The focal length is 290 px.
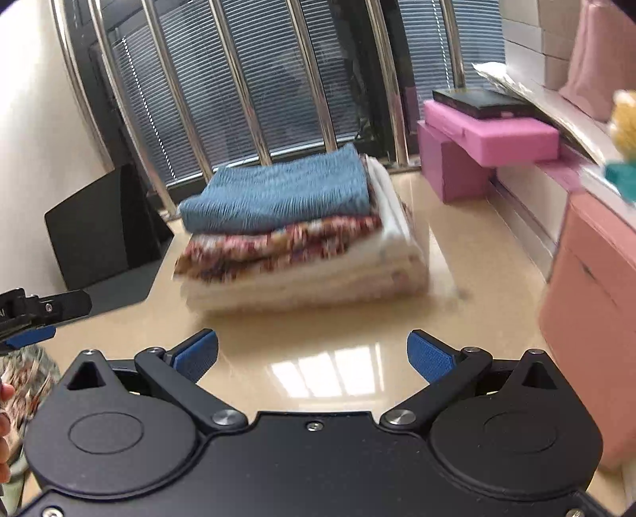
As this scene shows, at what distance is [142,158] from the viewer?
54.6cm

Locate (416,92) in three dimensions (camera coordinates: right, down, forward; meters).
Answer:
(0.202, -0.326, 0.492)

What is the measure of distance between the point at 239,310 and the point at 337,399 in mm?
156

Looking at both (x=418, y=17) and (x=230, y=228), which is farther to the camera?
(x=418, y=17)

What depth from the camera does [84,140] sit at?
58.2 cm

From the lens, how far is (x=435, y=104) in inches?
15.40

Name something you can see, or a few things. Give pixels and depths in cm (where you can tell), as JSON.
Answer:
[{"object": "glossy table", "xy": [338, 330], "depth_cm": 28.2}, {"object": "barred window", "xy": [254, 80]}]

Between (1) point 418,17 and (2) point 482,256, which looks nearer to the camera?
(2) point 482,256

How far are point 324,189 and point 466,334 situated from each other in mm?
194

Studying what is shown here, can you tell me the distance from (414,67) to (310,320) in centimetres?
51.5

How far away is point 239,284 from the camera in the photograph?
0.939 feet

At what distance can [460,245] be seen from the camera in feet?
1.10

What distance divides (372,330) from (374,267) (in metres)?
0.06

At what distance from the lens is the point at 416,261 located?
27.5cm

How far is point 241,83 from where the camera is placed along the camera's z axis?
45.4 cm

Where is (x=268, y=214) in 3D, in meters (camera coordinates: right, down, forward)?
(-0.043, -0.041, 0.276)

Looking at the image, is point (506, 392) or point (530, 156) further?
point (530, 156)

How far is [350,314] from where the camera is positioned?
0.29m
